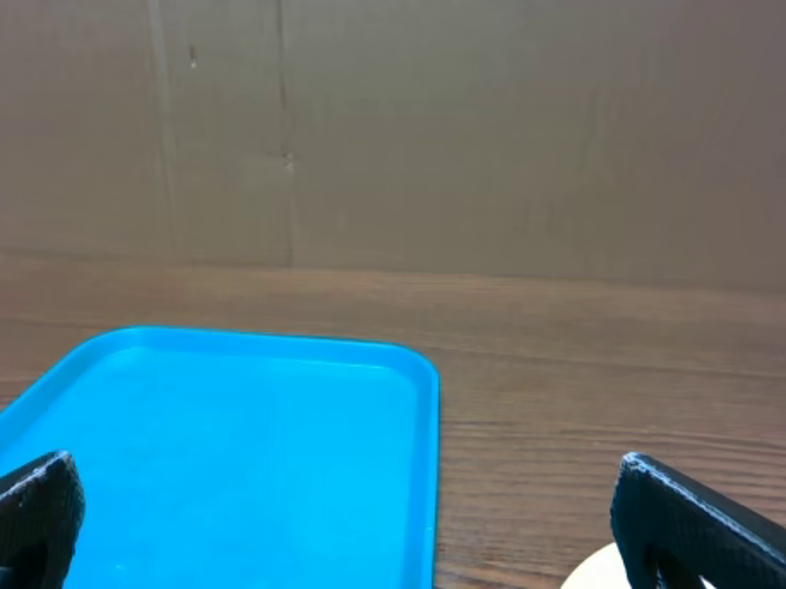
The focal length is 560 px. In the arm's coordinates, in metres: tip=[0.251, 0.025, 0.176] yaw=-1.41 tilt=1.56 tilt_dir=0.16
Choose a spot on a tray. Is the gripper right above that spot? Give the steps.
Tray: at (245, 435)
Spot straight below the gripper: below the picture
Offset right in the picture ≈ -0.072 m
Offset up in the picture ≈ 0.229 m
Picture right, in the arm's axes = (cos(yaw), sin(yaw)) = (cos(-1.41), sin(-1.41)) = (0.160, -0.987)
Picture up, in the arm's axes = (-sin(yaw), cos(yaw)) = (0.987, 0.160)
Move = offset right × picture right + offset up × picture up = -0.072 × (0.160, -0.987) + 0.229 × (0.987, 0.160) = (0.215, 0.108) m
Target = tip + move = (0.251, 0.025) + (0.215, 0.108) = (0.466, 0.133) m
Length of the move = √(0.215² + 0.108²) = 0.241 m
Lined up (within 0.02 m)? 0.241 ≥ 0.02, so no
